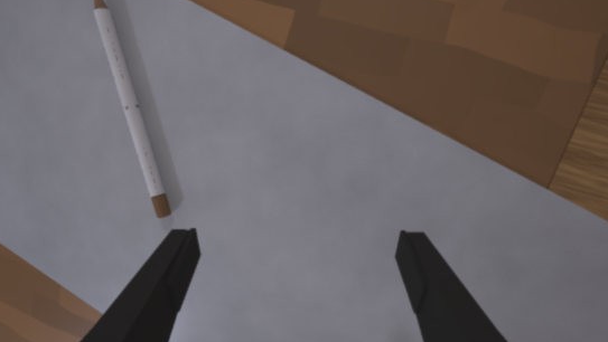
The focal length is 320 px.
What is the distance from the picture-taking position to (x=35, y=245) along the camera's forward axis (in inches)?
9.50

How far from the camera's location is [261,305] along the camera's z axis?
0.679 feet

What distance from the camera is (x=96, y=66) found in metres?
0.206

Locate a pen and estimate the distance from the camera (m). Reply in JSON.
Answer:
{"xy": [130, 106], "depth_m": 0.196}

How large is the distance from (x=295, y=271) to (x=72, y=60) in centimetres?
19.9

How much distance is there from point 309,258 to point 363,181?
0.190ft

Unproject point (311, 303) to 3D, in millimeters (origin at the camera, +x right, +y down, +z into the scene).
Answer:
(5, 82, 199)

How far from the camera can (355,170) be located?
7.11 inches

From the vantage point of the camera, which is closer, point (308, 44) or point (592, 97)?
point (308, 44)

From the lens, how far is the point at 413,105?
0.170m

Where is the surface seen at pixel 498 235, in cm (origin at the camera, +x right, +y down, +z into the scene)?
(10.3, 3.4, 16.9)

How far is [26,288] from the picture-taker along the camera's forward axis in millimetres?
252

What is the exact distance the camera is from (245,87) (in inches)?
7.36

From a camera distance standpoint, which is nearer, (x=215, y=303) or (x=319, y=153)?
(x=319, y=153)

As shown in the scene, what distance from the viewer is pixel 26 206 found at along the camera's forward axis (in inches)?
9.34

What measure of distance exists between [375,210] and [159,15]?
6.81 inches

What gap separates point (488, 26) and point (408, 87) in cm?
4.7

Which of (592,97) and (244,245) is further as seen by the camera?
(592,97)
